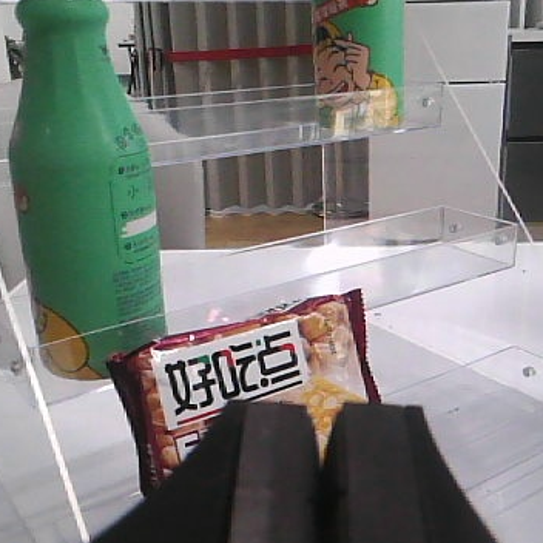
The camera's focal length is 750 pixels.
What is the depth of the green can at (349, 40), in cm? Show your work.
Physical span ≈ 6.3 cm
Edge pixels: (313, 40), (403, 40)
Span in pixels = 403 - 313 = 90 px
Distance = focal length * physical span / span in pixels = 750 * 6.3 / 90 = 52.5 cm
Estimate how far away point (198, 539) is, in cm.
7.8
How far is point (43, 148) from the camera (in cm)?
34.4
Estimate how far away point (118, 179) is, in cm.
35.3
